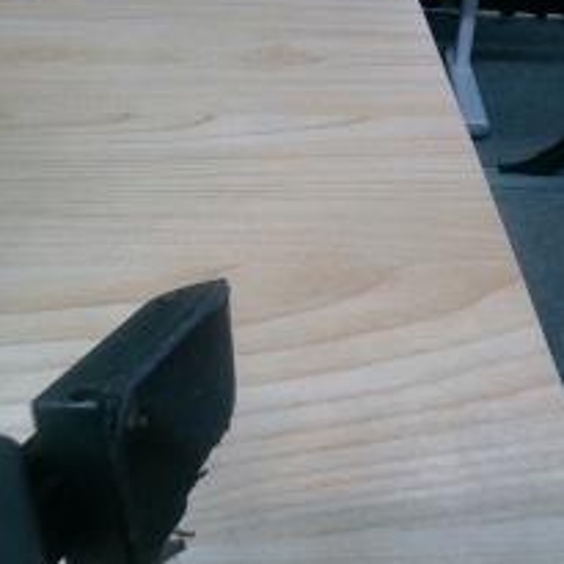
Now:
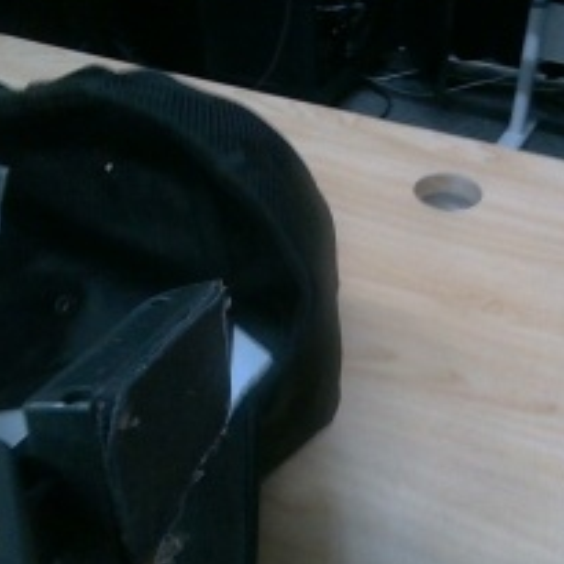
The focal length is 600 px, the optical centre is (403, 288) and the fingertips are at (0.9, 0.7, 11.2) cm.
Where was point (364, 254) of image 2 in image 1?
out of view
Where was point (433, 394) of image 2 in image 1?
out of view
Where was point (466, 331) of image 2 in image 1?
[15, 79]
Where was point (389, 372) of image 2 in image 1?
out of view
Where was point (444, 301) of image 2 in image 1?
out of view
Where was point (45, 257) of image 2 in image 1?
out of view
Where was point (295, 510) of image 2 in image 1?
out of view
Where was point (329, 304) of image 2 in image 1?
out of view
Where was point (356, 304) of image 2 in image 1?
out of view
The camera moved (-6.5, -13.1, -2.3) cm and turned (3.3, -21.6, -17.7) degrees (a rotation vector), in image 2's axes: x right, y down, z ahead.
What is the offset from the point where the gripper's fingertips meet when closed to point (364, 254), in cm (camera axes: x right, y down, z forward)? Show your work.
In image 1: out of view, so can't triangulate
Depth by eye ≈ 37.8 cm
Right of the camera = (x - centre x) × depth / focal length = (364 - 403) × 37.8 / 600 = -2.5 cm
Down from the camera = (y - centre y) × depth / focal length = (254 - 288) × 37.8 / 600 = -2.1 cm
Offset = (right, down, depth) - fingertips = (-2.5, -2.1, 37.8) - (0.9, 0.7, 11.2) = (-3.4, -2.8, 26.6) cm
Would closing now pinch that exact spot? no
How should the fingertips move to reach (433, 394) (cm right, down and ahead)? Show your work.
In image 1: out of view, so can't triangulate
Depth by eye ≈ 29.7 cm
Right of the camera = (x - centre x) × depth / focal length = (433 - 403) × 29.7 / 600 = 1.5 cm
Down from the camera = (y - centre y) × depth / focal length = (394 - 288) × 29.7 / 600 = 5.2 cm
Offset = (right, down, depth) - fingertips = (1.5, 5.2, 29.7) - (0.9, 0.7, 11.2) = (0.6, 4.5, 18.5) cm
Would closing now pinch that exact spot? no
